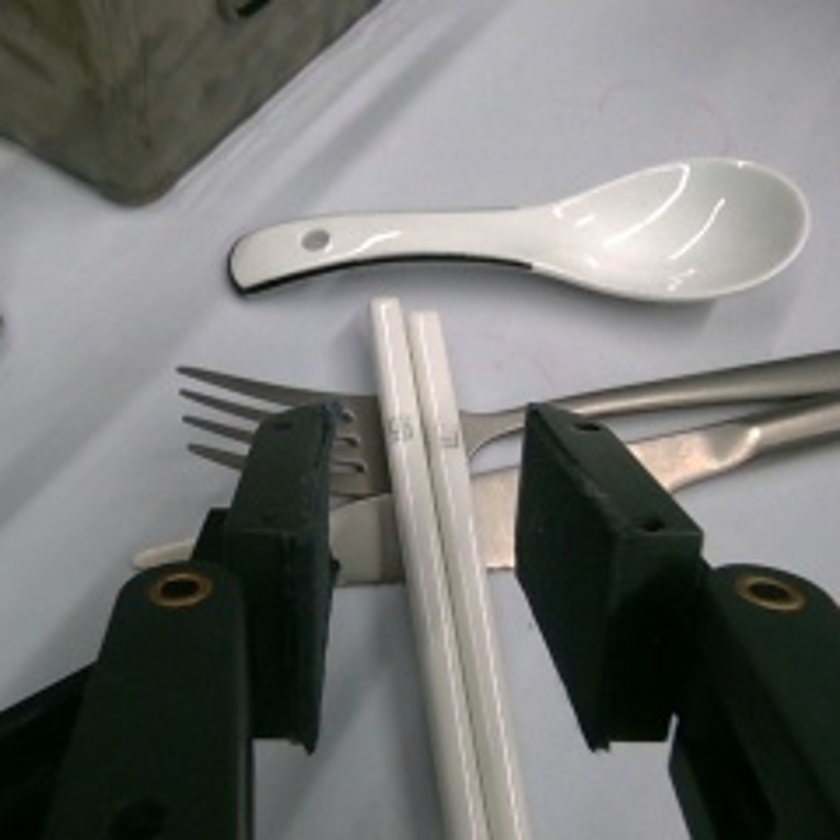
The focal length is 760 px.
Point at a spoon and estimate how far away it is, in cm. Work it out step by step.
Location: (677, 236)
Edge pixels: (264, 229), (806, 229)
Size in the image = 806 − 264 = 542 px
True size ≈ 12.6 cm
Depth = focal length × true size / size in the image = 760 × 12.6 / 542 = 17.7 cm
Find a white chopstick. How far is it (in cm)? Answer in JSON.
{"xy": [449, 726], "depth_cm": 13.3}
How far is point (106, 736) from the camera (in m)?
0.054
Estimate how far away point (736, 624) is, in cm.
6.5
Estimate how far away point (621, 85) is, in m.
0.231
